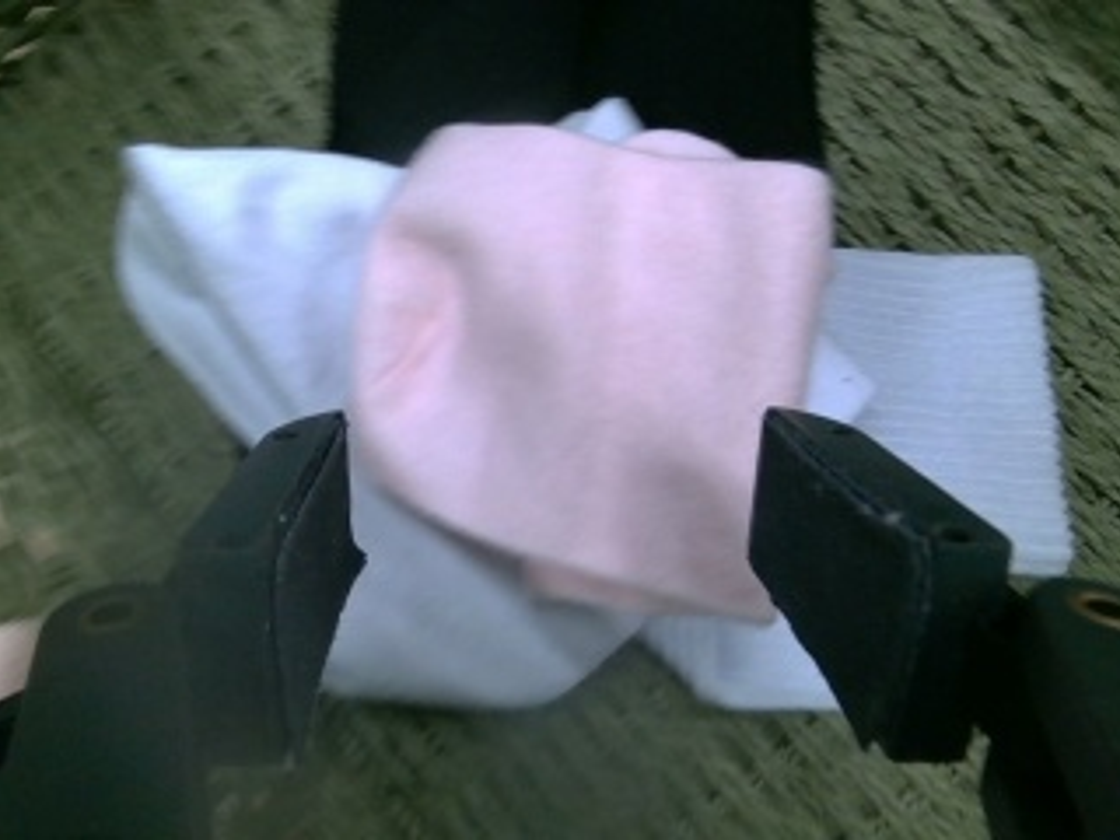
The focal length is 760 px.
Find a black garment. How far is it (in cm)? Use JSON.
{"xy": [568, 61], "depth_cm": 18.0}
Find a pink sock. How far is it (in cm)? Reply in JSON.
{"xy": [593, 376], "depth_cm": 13.9}
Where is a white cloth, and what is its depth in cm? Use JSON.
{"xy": [932, 376], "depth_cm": 16.1}
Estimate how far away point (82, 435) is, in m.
0.178
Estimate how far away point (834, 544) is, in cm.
8.1
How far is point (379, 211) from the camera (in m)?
0.155
